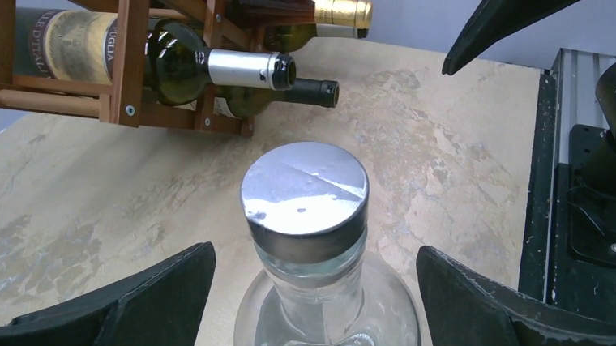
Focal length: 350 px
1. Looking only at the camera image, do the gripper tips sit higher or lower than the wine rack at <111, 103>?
lower
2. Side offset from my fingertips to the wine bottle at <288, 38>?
5 centimeters left
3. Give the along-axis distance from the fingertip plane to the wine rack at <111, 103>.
13 centimeters
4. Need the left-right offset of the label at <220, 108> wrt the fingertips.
12 centimeters left
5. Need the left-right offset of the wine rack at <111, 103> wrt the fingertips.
15 centimeters left
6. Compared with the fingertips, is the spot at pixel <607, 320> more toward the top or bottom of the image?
bottom
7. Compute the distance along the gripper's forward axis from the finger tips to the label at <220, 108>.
25 centimeters
